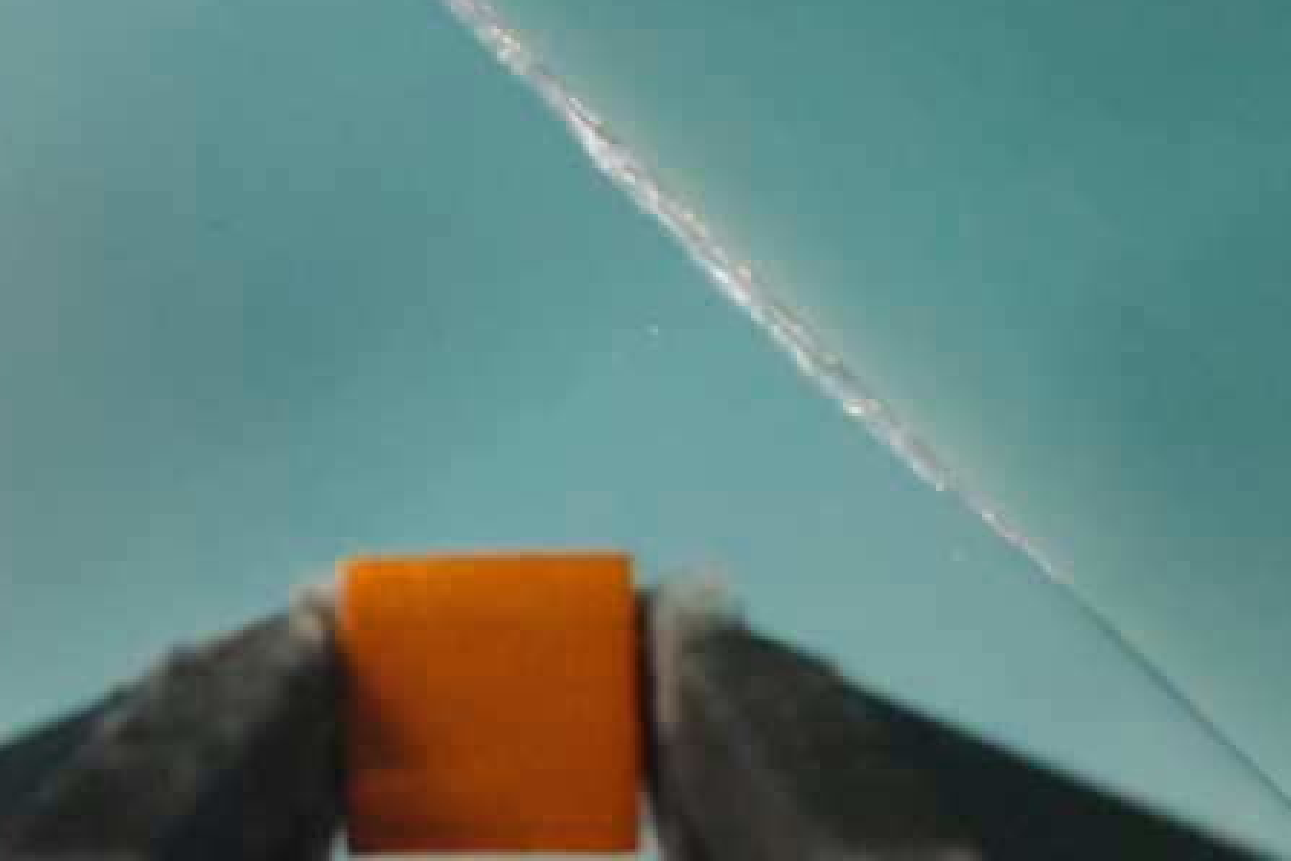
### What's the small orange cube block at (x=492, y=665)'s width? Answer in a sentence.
It measures about 2.1 cm.

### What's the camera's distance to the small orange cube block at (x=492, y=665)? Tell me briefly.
Around 13.9 cm.

